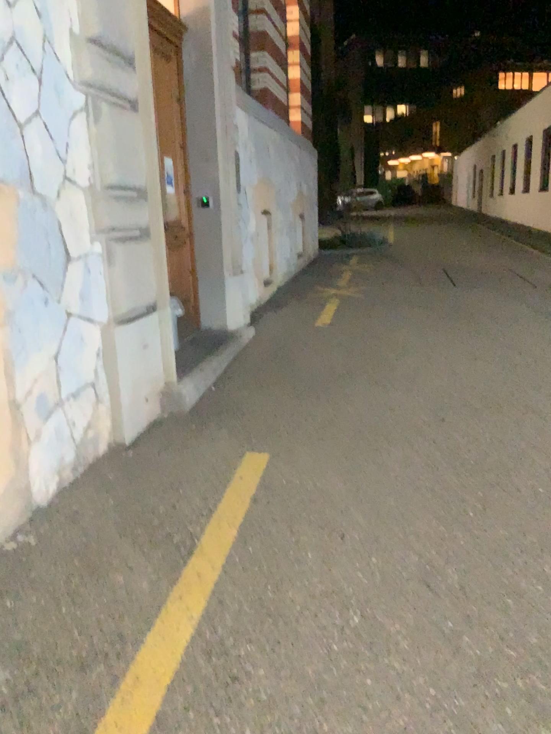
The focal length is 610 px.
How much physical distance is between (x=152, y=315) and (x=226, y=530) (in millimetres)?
1879

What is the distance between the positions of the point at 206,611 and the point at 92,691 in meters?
0.49

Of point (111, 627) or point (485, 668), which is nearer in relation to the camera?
point (485, 668)

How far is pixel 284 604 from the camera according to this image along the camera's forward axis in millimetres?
2268

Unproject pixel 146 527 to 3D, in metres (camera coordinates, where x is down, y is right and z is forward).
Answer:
(0.77, -0.58, 2.78)

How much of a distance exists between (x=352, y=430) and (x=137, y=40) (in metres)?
2.76

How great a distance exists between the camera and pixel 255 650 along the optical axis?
2041mm

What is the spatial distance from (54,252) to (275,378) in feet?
7.18

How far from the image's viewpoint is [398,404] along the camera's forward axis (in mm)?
4273

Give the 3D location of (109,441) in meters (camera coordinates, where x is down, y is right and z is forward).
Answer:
(0.49, -0.98, 3.61)

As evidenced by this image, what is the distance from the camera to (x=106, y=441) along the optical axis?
358 cm

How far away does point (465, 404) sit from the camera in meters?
4.26

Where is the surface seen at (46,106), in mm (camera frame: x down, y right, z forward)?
(-1248, -1127, 3012)

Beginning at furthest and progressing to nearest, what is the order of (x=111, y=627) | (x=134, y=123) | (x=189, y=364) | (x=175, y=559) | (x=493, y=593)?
(x=189, y=364) > (x=134, y=123) > (x=175, y=559) > (x=493, y=593) > (x=111, y=627)

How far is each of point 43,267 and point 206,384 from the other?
1915 millimetres

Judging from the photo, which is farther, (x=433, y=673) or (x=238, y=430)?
(x=238, y=430)

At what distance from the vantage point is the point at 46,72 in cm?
301

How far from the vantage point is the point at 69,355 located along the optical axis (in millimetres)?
3223

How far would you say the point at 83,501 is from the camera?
300 cm

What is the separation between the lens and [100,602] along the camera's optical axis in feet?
7.46

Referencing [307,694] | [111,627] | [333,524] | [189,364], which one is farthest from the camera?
[189,364]

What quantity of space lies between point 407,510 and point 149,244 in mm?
2398

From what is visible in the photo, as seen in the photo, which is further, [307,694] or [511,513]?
[511,513]
